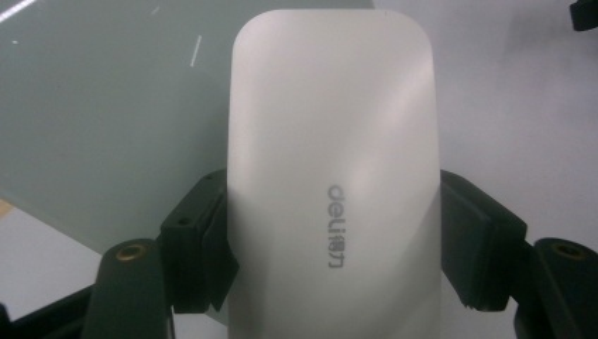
What depth does the camera see the smooth white eraser at <332, 175> at? (in centimeters) Answer: It's roughly 8 cm from the lens.
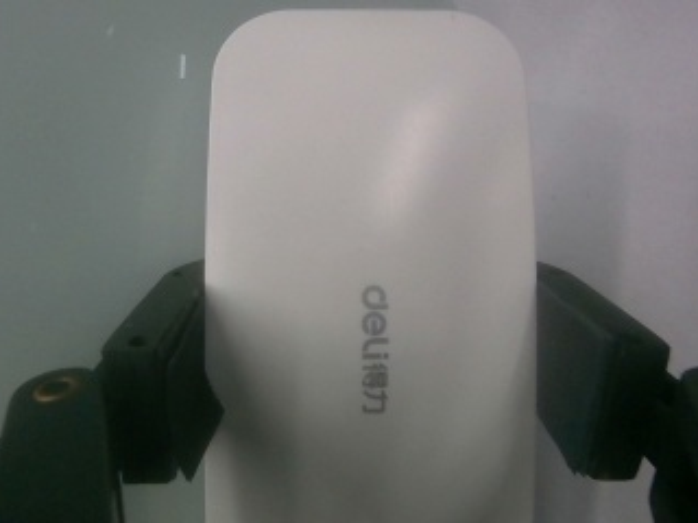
What depth does the camera see the white eraser at <371, 271> at? (in centimeters) Answer: It's roughly 8 cm from the lens.
